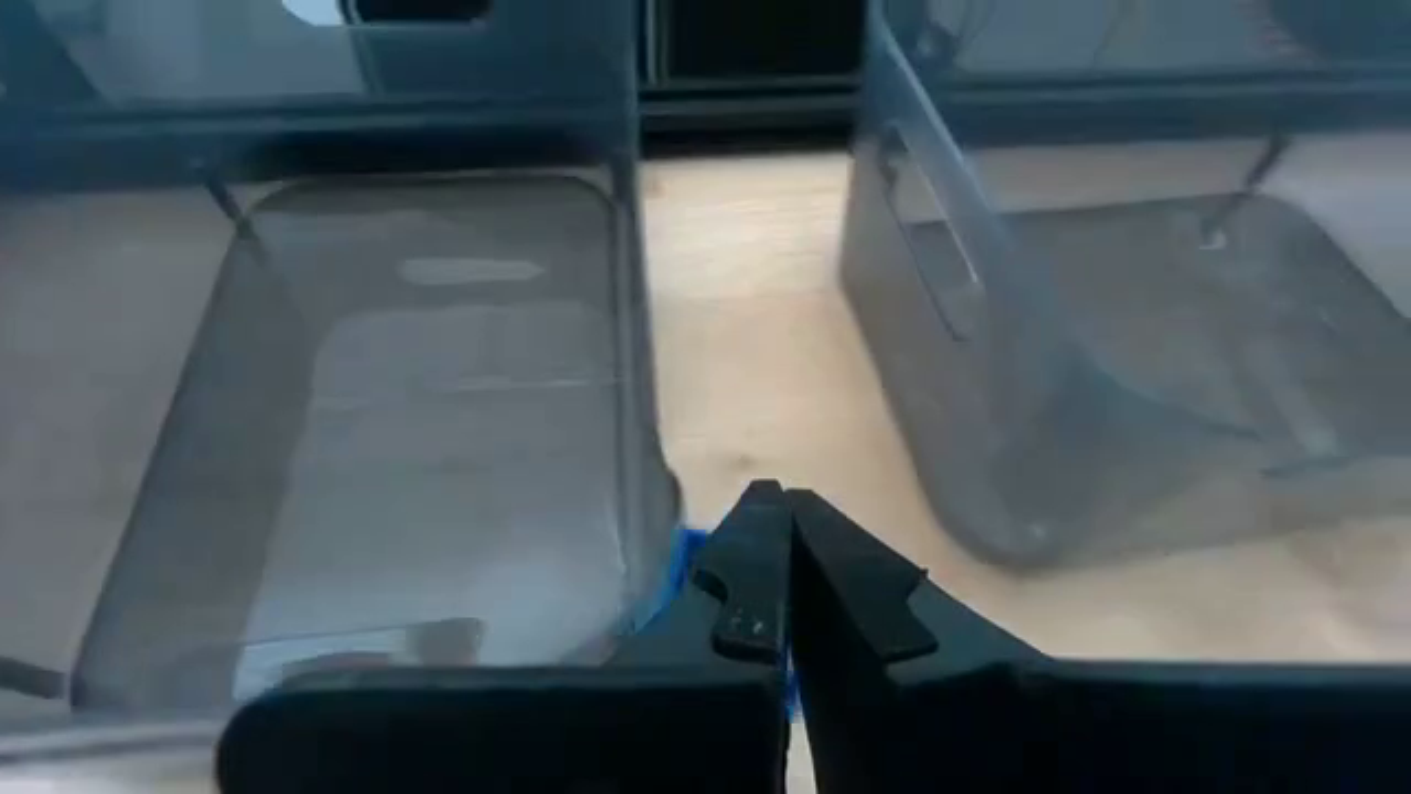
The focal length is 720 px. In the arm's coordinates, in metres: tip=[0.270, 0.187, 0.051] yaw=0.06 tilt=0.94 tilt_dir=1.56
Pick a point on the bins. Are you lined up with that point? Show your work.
Bins: at (422, 420)
Going straight down, the gripper lands at: (729, 650)
Error right in the picture: about -0.084 m
Error up in the picture: about 0.060 m
Picture right, in the arm's axes = (cos(yaw), sin(yaw)) = (cos(0.06), sin(0.06)) = (0.998, 0.060)
Picture up, in the arm's axes = (-sin(yaw), cos(yaw)) = (-0.060, 0.998)
Move = error right * picture right + error up * picture up = -0.084 * (0.998, 0.060) + 0.060 * (-0.060, 0.998) = (-0.087, 0.055) m
New position = tip + move = (0.270, 0.187) + (-0.087, 0.055) = (0.183, 0.242) m
Length of the move = sqrt((-0.087)^2 + 0.055^2) = 0.103 m
Lined up (within 0.02 m)? 0.103 >= 0.02, so no
